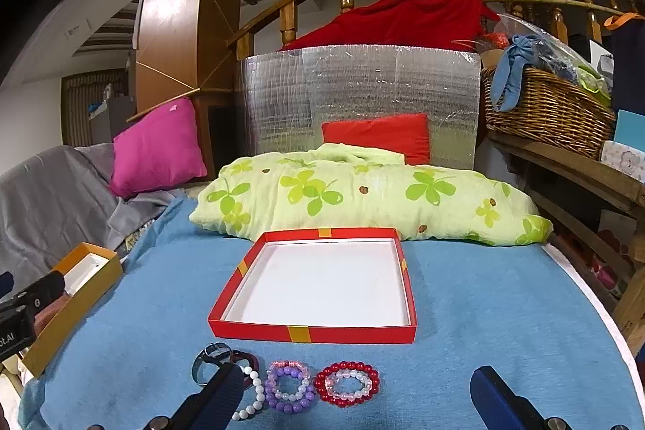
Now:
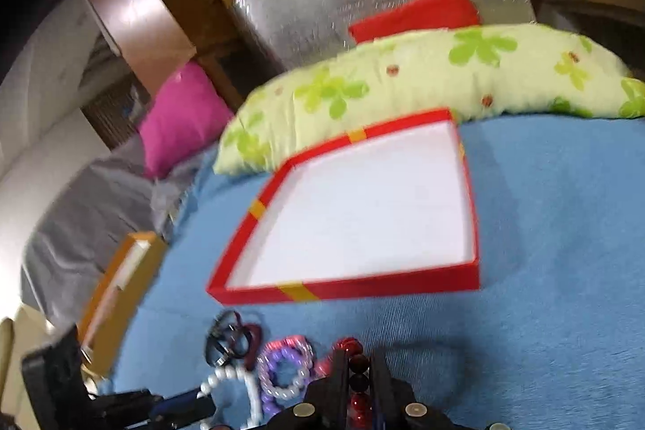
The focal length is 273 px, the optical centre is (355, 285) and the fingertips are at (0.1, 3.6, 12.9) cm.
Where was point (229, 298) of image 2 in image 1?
[228, 329]
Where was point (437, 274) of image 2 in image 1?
[390, 330]
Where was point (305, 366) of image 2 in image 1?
[308, 378]
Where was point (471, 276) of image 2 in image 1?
[410, 334]
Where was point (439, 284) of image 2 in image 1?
[390, 337]
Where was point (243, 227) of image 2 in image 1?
[232, 278]
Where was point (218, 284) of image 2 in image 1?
[216, 317]
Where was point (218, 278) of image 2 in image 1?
[216, 312]
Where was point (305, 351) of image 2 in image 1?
[305, 370]
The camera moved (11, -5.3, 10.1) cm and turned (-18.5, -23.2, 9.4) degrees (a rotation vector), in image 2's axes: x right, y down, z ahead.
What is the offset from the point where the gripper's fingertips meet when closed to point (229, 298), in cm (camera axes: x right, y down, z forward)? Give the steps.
Same point in image 1: (228, 329)
Lens distortion: small
Corrected for the turn = (228, 329) rotated by (18.5, 23.2, -9.4) degrees = (348, 249)
Parallax in x = 348 - 229 = 119 px
Pixels from centre = 348 - 355 = -7 px
Depth = (focal length * move right - pixels from centre * move ahead) / parallax = (273 * 11 - (-7) * 10.1) / 119 = (3003 - (-70.7)) / 119 = 3073.7 / 119 = 25.8 cm
Right of the camera ~ -12.8 cm
Down from the camera ~ 1.3 cm
From the fingertips = (right, down, depth) - fingertips = (-12.8, 1.3, 25.8) - (0.1, 3.6, 12.9) = (-12.9, -2.3, 12.9) cm
Between the fingers? no
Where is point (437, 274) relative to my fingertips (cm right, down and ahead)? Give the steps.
Same point in image 1: (390, 330)
Lens distortion: small
Corrected for the turn = (390, 330) rotated by (18.5, 23.2, -9.4) degrees = (517, 223)
Parallax in x = 517 - 437 = 80 px
Pixels from centre = 517 - 355 = 162 px
Depth = (focal length * move right - pixels from centre * move ahead) / parallax = (273 * 11 - 162 * 10.1) / 80 = (3003 - 1636.2) / 80 = 1366.8 / 80 = 17.1 cm
Right of the camera ~ 5.3 cm
Down from the camera ~ -0.7 cm
From the fingertips = (right, down, depth) - fingertips = (5.3, -0.7, 17.1) - (0.1, 3.6, 12.9) = (5.2, -4.3, 4.2) cm
Between the fingers? no
